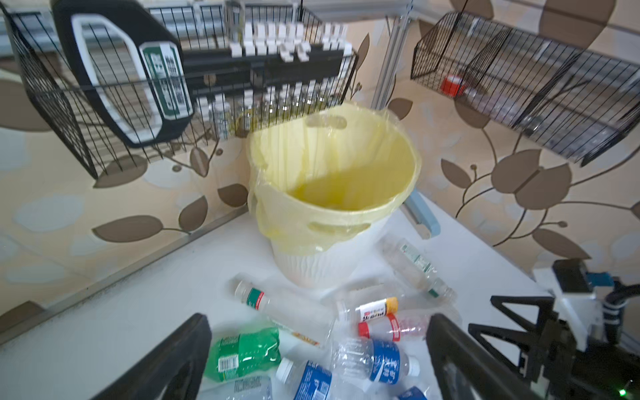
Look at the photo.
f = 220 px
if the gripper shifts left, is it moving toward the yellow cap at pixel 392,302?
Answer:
No
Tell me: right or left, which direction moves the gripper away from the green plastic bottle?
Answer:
Right
